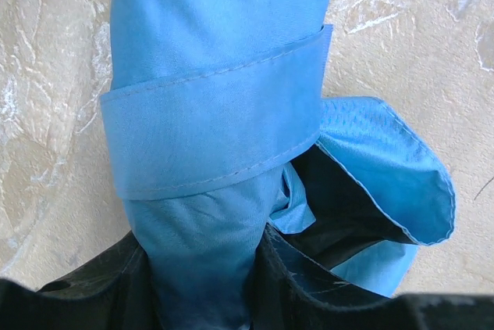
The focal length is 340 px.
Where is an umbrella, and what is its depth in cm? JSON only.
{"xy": [243, 153], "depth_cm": 9.0}
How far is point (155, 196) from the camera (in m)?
0.094
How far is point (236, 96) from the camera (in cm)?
8.5
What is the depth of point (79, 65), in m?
0.132
